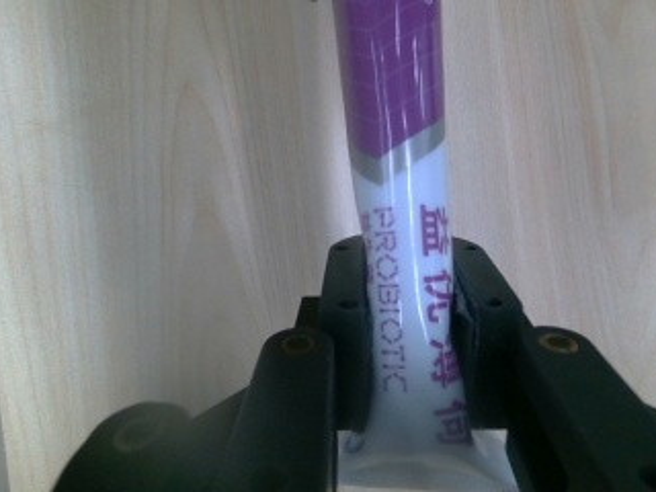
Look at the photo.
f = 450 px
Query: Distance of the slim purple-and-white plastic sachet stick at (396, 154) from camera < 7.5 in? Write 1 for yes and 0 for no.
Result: 1
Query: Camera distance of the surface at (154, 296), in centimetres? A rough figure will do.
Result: The camera is 16 cm from the surface at (154, 296).
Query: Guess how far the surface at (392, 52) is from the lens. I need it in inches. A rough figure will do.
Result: The camera is 3 in from the surface at (392, 52).
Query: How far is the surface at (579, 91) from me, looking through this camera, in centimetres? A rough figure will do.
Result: Its depth is about 17 cm.
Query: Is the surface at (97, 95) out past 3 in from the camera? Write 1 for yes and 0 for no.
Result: 1
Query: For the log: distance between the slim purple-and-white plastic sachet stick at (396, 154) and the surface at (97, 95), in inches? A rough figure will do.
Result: Around 5 in, point to point.
